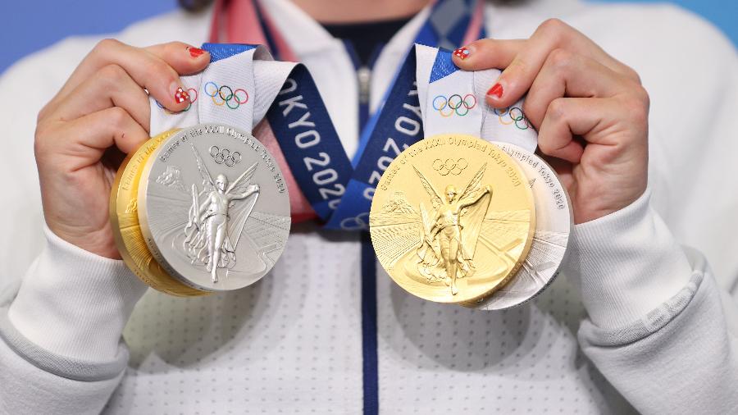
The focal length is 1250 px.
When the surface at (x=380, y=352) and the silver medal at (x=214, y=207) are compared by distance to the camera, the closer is the silver medal at (x=214, y=207).
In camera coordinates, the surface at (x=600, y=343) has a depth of 691 millimetres.
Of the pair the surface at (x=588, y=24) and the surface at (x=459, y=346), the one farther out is the surface at (x=588, y=24).
